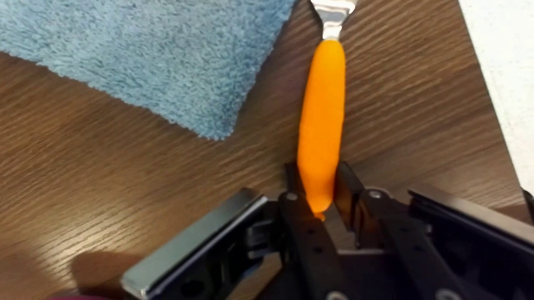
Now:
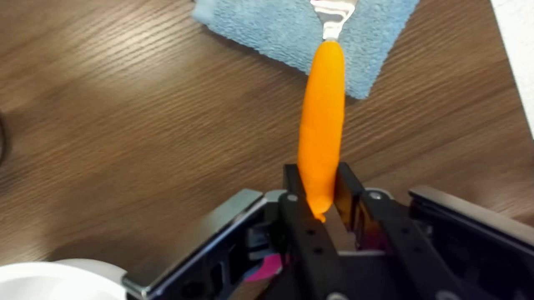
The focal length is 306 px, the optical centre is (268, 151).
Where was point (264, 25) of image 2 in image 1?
[12, 21]
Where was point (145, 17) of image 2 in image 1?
out of view
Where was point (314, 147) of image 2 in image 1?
moved
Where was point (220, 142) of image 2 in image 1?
[29, 194]
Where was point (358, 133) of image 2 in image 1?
[229, 182]
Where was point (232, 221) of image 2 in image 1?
on the gripper
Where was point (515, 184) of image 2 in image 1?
hidden
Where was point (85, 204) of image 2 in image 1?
out of view
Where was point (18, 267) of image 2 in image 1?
out of view
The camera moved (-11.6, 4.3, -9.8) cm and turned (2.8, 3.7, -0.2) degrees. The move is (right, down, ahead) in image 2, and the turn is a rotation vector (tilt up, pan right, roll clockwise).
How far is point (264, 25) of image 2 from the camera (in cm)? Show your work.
Same point in image 1: (12, 21)
Lens distortion: small
With the camera's turn undone = (12, 21) rotated by (-2.8, -3.7, 0.2) degrees = (-17, 30)
Disparity in x = -17 − 264 = -281 px
Pixels from centre = -17 − 268 = -285 px
Depth = (focal length × move right − pixels from centre × move ahead) ÷ disparity = (306 × (-11.6) − (-285) × (-9.8)) ÷ (-281) = (-3549.6 − 2793) ÷ (-281) = -6342.6 ÷ (-281) = 22.6 cm
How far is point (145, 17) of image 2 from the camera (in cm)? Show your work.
Same point in image 1: out of view, so can't triangulate
Depth by eye ≈ 25.1 cm
